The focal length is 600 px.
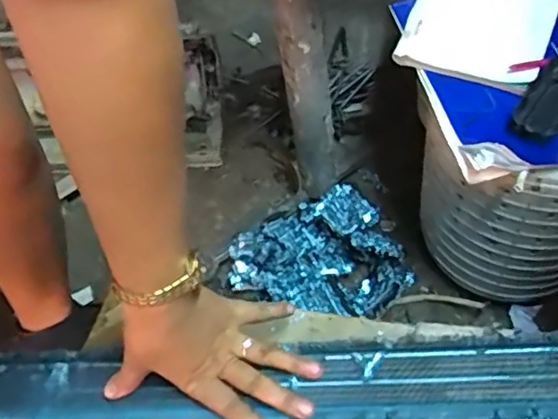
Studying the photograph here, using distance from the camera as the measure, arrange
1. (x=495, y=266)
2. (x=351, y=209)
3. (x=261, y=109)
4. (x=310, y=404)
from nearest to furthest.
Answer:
1. (x=310, y=404)
2. (x=495, y=266)
3. (x=351, y=209)
4. (x=261, y=109)

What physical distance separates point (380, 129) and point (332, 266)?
362 millimetres

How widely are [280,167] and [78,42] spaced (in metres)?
0.833

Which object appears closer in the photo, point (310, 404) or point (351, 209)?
point (310, 404)

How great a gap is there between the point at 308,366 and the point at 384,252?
43.3cm

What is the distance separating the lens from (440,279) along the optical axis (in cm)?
94.0

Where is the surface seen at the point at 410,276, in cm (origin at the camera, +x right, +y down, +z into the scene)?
(21.6, 10.9, 95.5)

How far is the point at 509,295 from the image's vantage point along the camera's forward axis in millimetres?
831

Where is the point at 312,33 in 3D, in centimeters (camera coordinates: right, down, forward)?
(4.3, -21.5, 73.0)

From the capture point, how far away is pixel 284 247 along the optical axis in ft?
3.134

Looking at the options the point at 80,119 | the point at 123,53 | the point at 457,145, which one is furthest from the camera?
the point at 457,145

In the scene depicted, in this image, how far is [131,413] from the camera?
50.9 centimetres

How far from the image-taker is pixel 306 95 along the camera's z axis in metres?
0.816

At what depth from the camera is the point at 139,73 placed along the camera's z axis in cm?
32.1

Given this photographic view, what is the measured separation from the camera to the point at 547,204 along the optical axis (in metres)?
0.636

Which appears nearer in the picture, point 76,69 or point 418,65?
point 76,69

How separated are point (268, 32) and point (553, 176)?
87.8cm

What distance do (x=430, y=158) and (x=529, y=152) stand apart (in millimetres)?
195

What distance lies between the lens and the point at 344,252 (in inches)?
37.80

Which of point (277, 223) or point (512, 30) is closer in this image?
point (512, 30)

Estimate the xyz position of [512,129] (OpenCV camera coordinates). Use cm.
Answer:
(25.1, -8.6, 61.4)

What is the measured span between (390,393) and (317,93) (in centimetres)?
46.7

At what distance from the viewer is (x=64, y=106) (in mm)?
343
